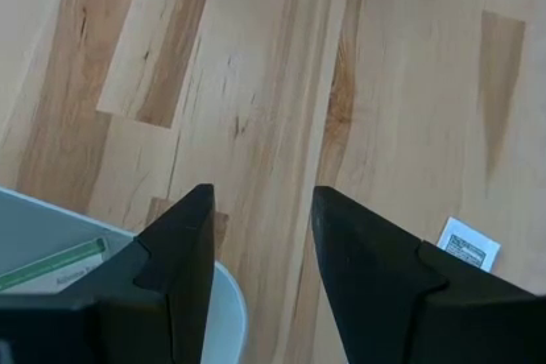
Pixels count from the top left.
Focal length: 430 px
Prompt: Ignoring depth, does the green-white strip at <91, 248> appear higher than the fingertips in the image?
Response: No.

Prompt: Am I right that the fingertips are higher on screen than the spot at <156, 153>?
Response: No.

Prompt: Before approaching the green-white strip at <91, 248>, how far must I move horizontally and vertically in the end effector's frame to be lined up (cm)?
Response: The gripper should go 8.3 centimetres to the left and 7.5 centimetres down.

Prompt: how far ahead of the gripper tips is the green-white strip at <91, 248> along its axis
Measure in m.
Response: 0.090 metres ahead.

